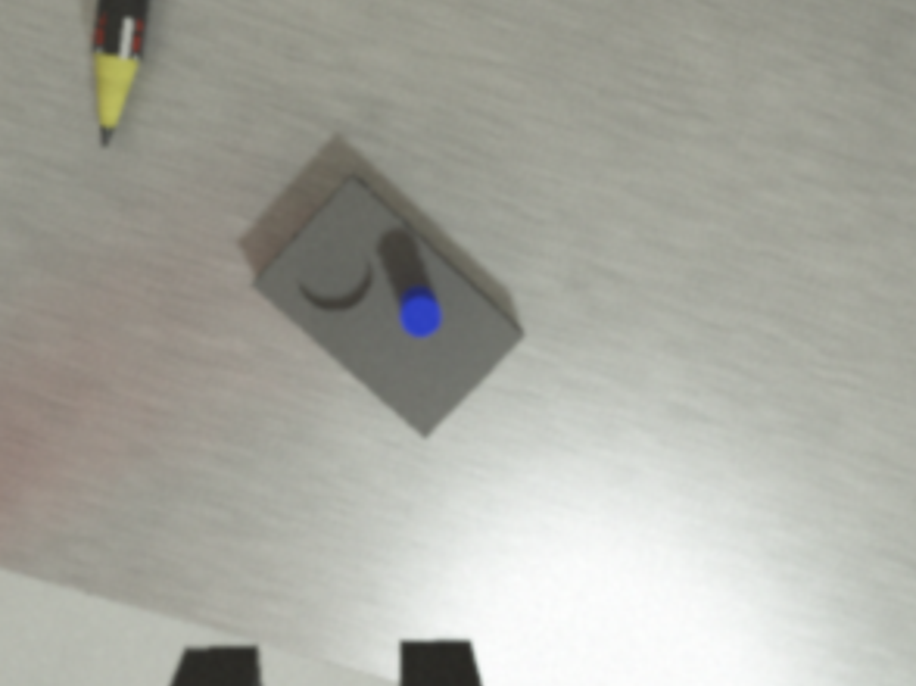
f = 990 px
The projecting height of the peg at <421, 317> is 2.2 cm.
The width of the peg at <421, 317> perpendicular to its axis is 1.5 cm.
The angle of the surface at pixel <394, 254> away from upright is 90°.
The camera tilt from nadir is 15°.
